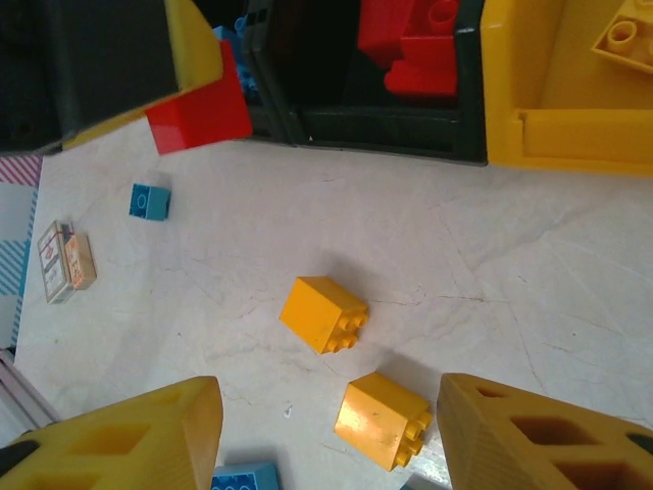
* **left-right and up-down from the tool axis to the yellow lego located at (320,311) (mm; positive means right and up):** [-3, -67]
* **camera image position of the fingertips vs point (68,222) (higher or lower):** lower
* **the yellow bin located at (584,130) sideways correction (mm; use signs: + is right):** +100
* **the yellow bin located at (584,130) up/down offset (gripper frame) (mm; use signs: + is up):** +45
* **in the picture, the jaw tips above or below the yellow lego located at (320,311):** below
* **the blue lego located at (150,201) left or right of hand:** left
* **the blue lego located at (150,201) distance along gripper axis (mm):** 278
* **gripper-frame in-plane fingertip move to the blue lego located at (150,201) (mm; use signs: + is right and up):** [-160, -52]
